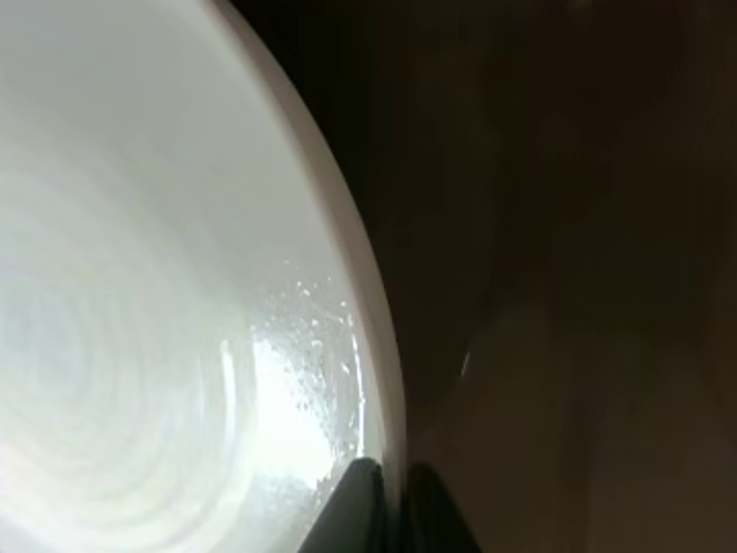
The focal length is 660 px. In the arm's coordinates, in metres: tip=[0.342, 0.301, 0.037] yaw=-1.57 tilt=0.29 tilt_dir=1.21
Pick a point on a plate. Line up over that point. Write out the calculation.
Plate: pixel (72, 374)
Going straight down, the gripper lands at: (447, 360)
Gap right in the picture ≈ -0.082 m
Gap up in the picture ≈ -0.010 m
Picture right, in the arm's axes = (cos(yaw), sin(yaw)) = (cos(-1.57), sin(-1.57)) = (0.001, -1.000)
Picture up, in the arm's axes = (-sin(yaw), cos(yaw)) = (1.000, 0.001)
Move = gap right * picture right + gap up * picture up = -0.082 * (0.001, -1.000) + (-0.010) * (1.000, 0.001) = (-0.010, 0.082) m
New position = tip + move = (0.342, 0.301) + (-0.010, 0.082) = (0.332, 0.383) m
Distance to move = sqrt((-0.010)^2 + 0.082^2) = 0.083 m
Lined up before moving (within 0.02 m)? 0.083 >= 0.02, so no
